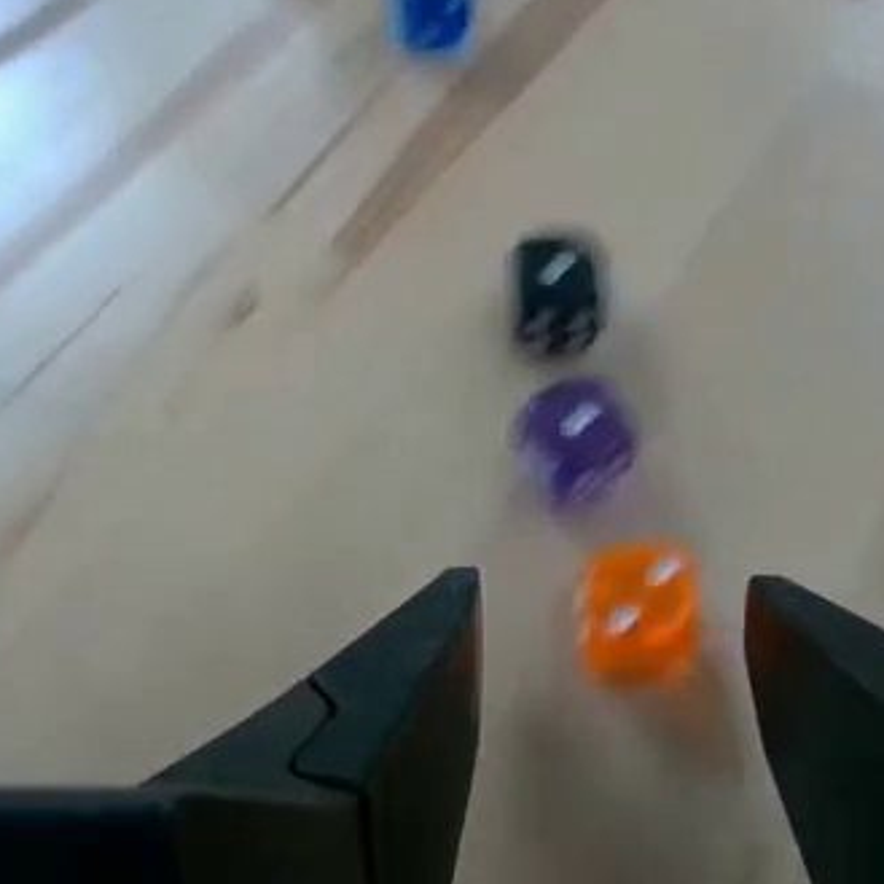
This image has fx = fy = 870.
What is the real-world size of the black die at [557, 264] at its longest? Approx. 1.8 cm
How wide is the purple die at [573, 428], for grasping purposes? Approx. 1.5 cm
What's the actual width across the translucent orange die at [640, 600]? Approx. 1.5 cm
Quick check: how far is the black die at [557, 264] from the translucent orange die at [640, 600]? Approx. 5.2 cm
